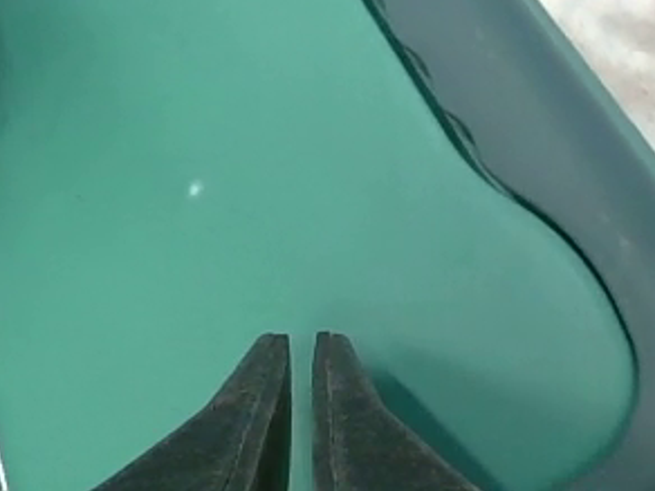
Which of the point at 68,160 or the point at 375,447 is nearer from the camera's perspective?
the point at 375,447

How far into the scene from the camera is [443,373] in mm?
149

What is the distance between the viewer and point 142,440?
0.180 m

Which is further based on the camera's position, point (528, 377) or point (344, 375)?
point (528, 377)

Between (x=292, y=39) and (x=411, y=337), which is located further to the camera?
(x=292, y=39)

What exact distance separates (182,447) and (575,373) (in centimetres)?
7.0

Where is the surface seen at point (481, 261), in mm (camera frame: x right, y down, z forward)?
(26, 3, 151)

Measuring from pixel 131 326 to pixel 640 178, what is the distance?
10.7 cm

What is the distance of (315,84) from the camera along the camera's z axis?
17.9cm

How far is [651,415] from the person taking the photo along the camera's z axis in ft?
0.428

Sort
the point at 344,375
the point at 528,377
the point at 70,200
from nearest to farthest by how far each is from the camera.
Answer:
the point at 344,375
the point at 528,377
the point at 70,200

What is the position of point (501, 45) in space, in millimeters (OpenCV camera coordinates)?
(32, -37, 160)

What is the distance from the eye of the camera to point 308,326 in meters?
0.165

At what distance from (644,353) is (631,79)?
0.197m

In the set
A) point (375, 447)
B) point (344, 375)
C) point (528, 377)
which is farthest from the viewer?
point (528, 377)

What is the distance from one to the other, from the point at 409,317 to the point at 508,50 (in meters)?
0.052

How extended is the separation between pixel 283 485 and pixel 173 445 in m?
0.044

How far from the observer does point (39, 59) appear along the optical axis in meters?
0.225

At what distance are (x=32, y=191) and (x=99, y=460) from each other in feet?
0.226

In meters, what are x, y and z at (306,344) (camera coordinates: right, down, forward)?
(-0.004, 0.018, 0.165)

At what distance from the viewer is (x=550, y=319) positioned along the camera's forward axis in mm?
142

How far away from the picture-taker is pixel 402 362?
0.154 meters

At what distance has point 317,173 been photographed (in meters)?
0.173
